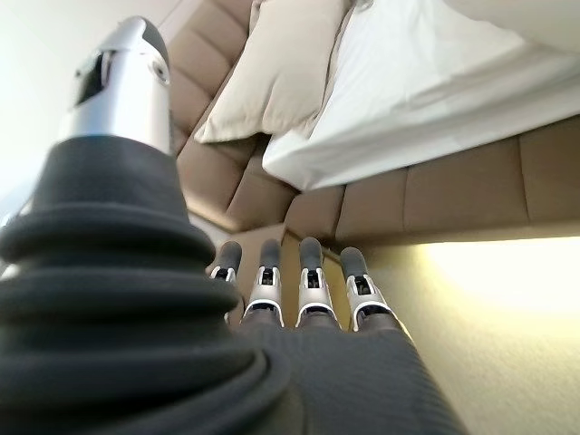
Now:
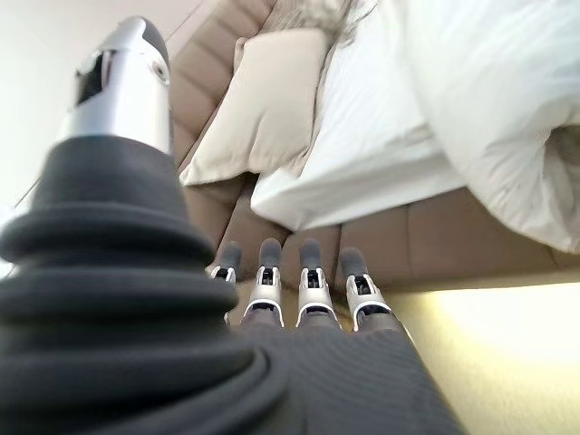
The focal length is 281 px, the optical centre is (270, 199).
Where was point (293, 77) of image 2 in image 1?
[308, 39]
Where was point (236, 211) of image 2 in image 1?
[247, 170]
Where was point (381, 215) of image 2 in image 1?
[383, 176]
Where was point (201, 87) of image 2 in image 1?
[217, 47]
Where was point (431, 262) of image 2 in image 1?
[422, 217]
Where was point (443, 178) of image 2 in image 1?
[443, 142]
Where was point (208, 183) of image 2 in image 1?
[223, 141]
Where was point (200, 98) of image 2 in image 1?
[216, 58]
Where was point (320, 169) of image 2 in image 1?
[328, 131]
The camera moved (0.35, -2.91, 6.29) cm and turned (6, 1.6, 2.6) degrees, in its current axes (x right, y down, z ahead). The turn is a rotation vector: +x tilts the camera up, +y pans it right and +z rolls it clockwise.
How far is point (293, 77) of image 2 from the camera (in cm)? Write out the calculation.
In image 1: (308, 39)
Lens distortion: small
With the camera's turn undone = (308, 39) rotated by (-6, -1.6, -2.6) degrees = (292, 75)
Shift in y = 75 - 77 = -2 px, too small to triangulate
Estimated depth ≈ 83.0 cm
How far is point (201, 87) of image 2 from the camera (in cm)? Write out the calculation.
In image 1: (217, 47)
Lens distortion: small
With the camera's turn undone = (217, 47) rotated by (-6, -1.6, -2.6) degrees = (206, 85)
Shift in x = 206 - 201 = 5 px, too small to triangulate
Estimated depth ≈ 98.4 cm
